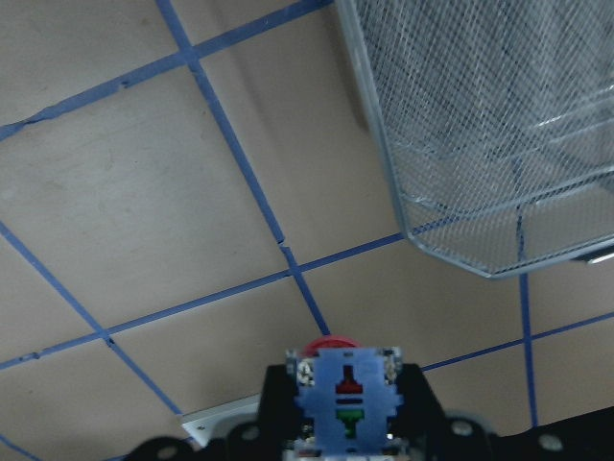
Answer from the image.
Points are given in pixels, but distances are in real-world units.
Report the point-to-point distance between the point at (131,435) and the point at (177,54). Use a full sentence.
From the point at (131,435) to the point at (177,54) it is 558 mm.
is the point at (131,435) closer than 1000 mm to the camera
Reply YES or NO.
YES
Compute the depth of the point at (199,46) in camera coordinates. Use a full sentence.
Relative to the camera, the point at (199,46) sits at a depth of 340 mm.
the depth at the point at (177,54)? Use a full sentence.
Relative to the camera, the point at (177,54) sits at a depth of 342 mm.
